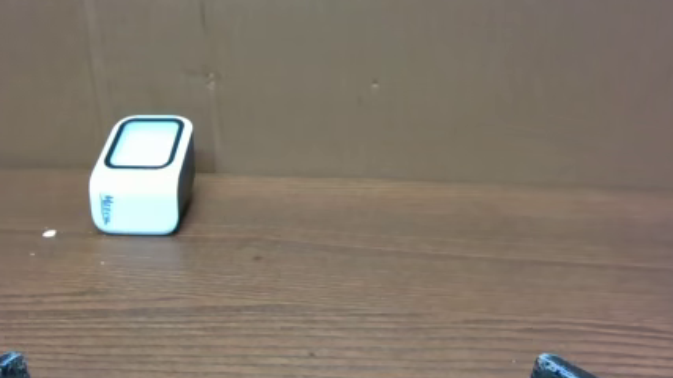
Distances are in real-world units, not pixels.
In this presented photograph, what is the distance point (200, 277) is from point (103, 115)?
0.311 metres

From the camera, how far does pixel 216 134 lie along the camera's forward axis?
24.73 inches

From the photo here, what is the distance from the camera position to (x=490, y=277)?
1.498ft

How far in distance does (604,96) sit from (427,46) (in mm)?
200

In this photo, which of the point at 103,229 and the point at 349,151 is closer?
the point at 103,229

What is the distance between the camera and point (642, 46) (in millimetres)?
572

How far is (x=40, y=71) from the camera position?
0.603m

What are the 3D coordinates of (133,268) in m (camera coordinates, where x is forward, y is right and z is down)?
(0.442, -0.183, 0.072)

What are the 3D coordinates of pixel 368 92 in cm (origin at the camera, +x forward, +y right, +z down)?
(60.1, 3.5, -11.2)

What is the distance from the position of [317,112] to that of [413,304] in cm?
28.2

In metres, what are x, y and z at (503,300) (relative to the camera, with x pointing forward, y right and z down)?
(0.429, 0.133, 0.090)

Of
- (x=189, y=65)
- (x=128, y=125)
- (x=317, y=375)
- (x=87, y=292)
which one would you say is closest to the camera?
(x=317, y=375)

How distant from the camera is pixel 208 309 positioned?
0.396 meters

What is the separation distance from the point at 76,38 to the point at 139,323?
1.281 feet

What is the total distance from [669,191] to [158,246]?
57.7cm

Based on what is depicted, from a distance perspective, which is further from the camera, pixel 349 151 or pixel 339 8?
pixel 349 151

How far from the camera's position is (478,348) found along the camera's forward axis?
1.226ft

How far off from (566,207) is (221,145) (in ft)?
1.326

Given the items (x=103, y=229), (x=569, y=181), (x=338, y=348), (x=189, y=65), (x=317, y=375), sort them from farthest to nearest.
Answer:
(x=569, y=181) > (x=189, y=65) > (x=103, y=229) > (x=338, y=348) > (x=317, y=375)

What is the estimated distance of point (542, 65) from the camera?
583 millimetres

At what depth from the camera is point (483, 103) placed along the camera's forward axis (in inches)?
23.69

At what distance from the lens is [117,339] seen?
0.358 m

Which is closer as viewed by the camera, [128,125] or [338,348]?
[338,348]
